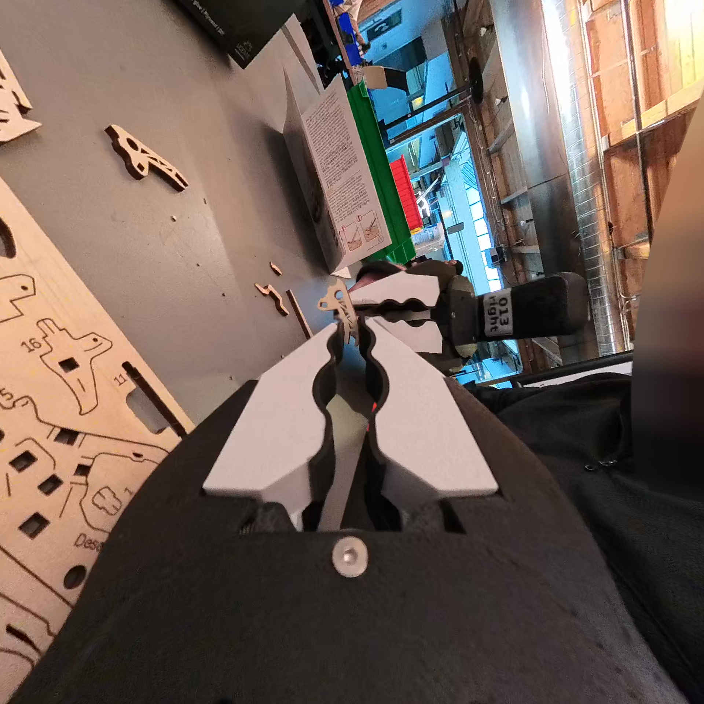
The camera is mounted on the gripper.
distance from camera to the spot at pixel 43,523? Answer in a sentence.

Relative to the camera, the spot at pixel 43,523 sits at a depth of 0.069 m.

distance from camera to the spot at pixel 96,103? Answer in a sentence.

Relative to the camera, the spot at pixel 96,103 sits at a depth of 0.117 m.

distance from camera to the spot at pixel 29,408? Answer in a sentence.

Relative to the camera, the spot at pixel 29,408 sits at a depth of 0.072 m.

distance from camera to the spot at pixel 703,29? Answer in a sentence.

Relative to the camera, the spot at pixel 703,29 sits at a depth of 2.411 m.

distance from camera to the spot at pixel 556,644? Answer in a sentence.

Relative to the camera, the spot at pixel 556,644 sits at a depth of 0.040 m.

